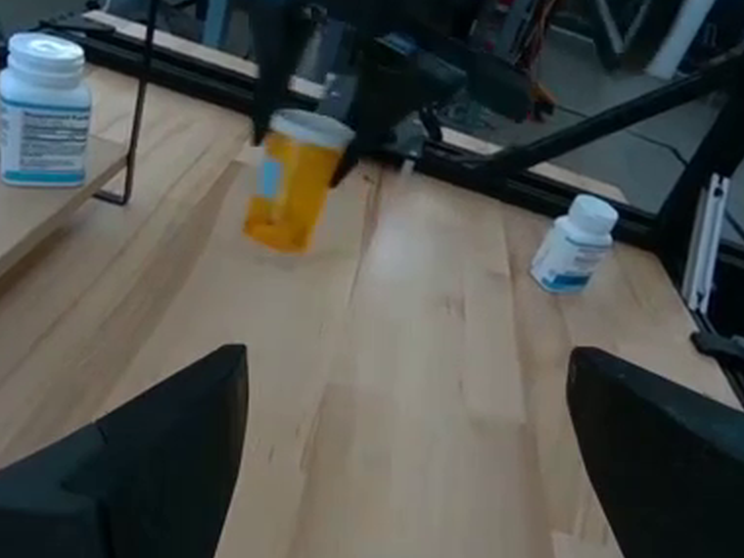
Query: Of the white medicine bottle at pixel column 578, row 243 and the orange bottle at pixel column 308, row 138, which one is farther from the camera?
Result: Looks like the white medicine bottle.
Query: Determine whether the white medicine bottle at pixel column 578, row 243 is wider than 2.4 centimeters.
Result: Yes
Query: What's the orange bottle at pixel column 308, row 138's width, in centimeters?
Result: Around 4 centimeters, I'd say.
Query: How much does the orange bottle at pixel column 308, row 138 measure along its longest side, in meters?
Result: Roughly 0.07 meters.
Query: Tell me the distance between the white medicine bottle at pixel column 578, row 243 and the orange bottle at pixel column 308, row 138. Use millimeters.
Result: Close to 318 millimeters.
